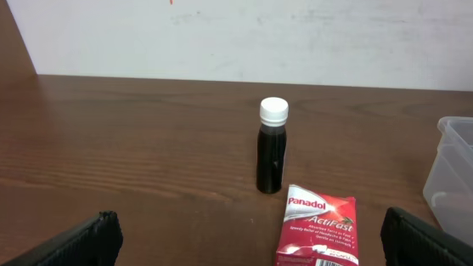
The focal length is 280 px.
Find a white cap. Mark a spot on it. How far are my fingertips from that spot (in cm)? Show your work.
Where the fingertips would meet: pixel (242, 223), depth ~ 9.5 cm
White cap: pixel (273, 106), depth ~ 28.7 cm
Ahead = object depth - fingertip depth = 28.7 - 9.5 = 19.2 cm
Right of the fingertips ~ 3.1 cm
Down from the fingertips ~ -5.4 cm
Distance = sqrt(ahead**2 + right**2 + down**2) = sqrt(19.2**2 + 3.1**2 + (-5.4)**2) = 20.2 cm
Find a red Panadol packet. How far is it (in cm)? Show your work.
Pixel: (317, 251)
Edge pixels: (282, 228), (357, 242)
Size in pixels = sqrt((357 - 282)**2 + (242 - 228)**2) = 76 px
Real size ~ 6.6 cm
Depth = focal length * real size / size in pixels = 280 * 6.6 / 76 = 24.3 cm
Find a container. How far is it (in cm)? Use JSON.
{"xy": [470, 183], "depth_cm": 24.9}
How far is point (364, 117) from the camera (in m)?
0.489
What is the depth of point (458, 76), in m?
0.566
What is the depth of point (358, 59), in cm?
56.7
